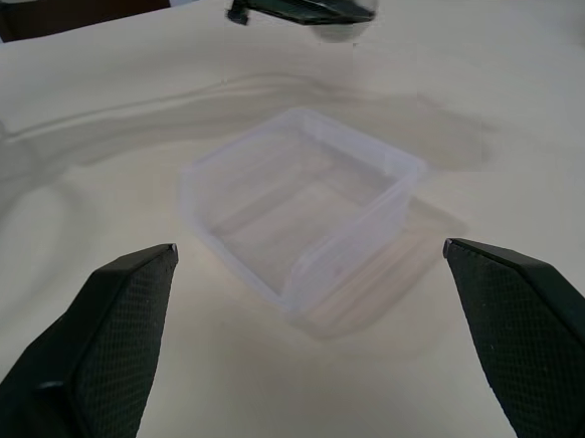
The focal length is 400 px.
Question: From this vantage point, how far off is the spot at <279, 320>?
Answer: 202 mm.

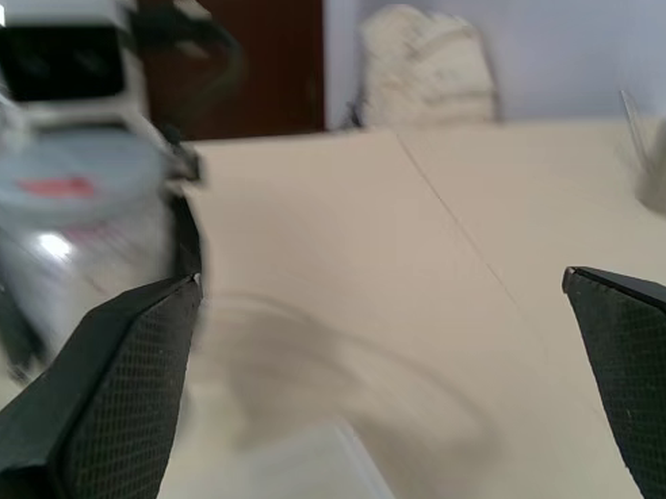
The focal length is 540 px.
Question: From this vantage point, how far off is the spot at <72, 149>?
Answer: 165 mm.

